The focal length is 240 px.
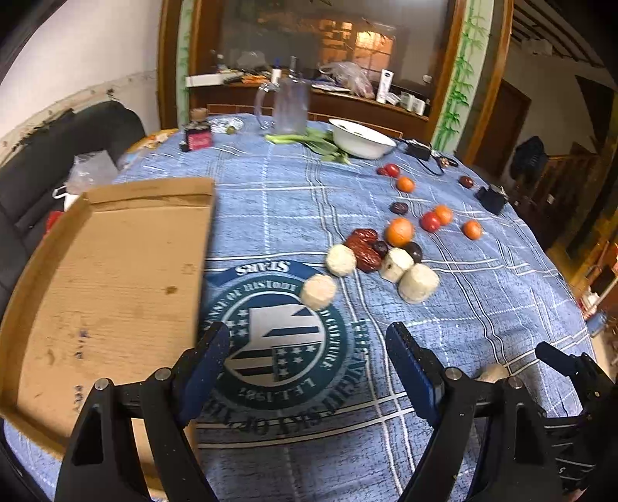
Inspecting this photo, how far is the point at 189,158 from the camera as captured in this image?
0.35 m

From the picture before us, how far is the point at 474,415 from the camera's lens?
46 millimetres

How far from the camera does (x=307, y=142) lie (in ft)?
1.54

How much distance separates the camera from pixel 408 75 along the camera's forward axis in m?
0.83

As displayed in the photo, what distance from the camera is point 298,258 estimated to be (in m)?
0.24

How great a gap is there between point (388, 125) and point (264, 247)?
0.97 metres

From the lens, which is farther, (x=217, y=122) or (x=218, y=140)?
(x=217, y=122)

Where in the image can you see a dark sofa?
(58, 155)

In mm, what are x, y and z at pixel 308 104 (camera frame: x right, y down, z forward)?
(1, -340, 439)

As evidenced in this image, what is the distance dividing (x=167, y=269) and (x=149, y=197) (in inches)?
5.14

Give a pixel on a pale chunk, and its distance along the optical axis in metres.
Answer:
(319, 292), 0.194 metres

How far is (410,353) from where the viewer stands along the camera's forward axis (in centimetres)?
8.1

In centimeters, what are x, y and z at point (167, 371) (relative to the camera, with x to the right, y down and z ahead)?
(-5.1, 4.1, 6.9)

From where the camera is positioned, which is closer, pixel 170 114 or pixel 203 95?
pixel 203 95

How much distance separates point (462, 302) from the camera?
0.744 ft

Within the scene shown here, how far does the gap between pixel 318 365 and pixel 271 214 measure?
184mm

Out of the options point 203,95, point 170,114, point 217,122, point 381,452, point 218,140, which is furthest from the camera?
point 170,114

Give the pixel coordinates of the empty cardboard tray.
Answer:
(97, 290)

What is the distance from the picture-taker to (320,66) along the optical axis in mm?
882

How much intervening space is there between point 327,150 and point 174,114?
4.338ft
